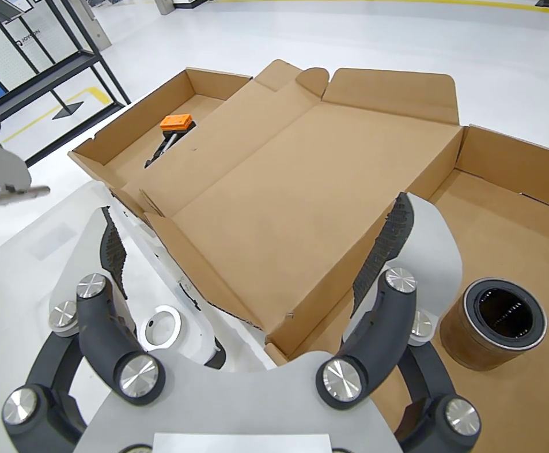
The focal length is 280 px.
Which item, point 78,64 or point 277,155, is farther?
point 78,64

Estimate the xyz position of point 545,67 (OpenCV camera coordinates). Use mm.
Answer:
(1415, -806, 1341)

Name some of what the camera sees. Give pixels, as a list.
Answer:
- brown cylindrical bushing [491, 324]

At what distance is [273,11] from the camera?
2.76 metres

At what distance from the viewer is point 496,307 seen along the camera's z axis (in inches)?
8.68

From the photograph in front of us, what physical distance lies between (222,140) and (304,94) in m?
0.16

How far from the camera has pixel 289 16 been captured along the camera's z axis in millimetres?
2570

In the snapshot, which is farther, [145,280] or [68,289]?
[145,280]

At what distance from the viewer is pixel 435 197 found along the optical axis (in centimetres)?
33.7

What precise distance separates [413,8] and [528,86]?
1275 millimetres

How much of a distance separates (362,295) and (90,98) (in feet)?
11.56

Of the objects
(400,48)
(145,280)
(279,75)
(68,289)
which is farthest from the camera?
(400,48)

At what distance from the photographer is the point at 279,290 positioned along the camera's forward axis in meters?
0.25

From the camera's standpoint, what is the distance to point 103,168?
52.0cm

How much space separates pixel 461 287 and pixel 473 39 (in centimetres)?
210.0

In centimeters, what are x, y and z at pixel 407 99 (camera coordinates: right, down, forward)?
(16.6, -15.7, 34.2)

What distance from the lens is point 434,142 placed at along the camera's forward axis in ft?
1.02

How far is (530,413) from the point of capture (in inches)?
8.66
